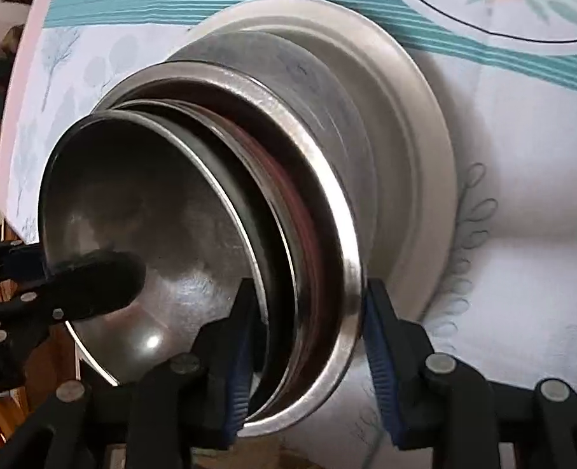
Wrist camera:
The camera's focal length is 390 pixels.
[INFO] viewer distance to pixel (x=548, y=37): 14.1 cm
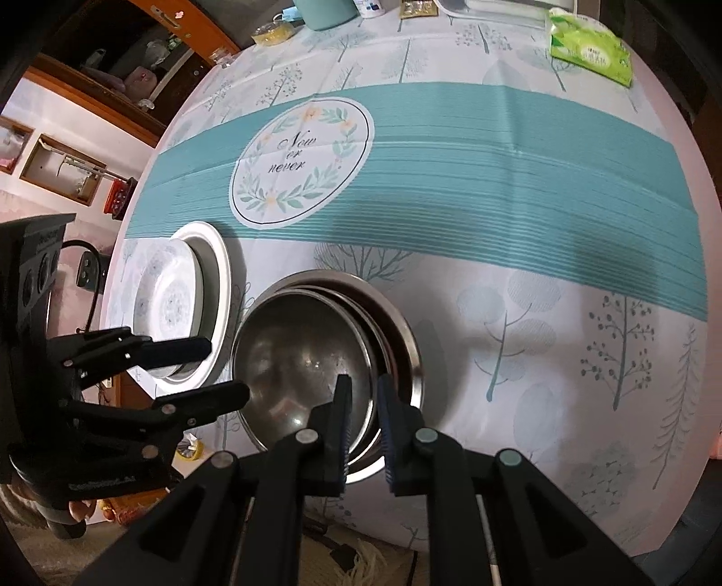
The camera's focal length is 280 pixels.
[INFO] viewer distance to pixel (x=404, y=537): 18.0 cm
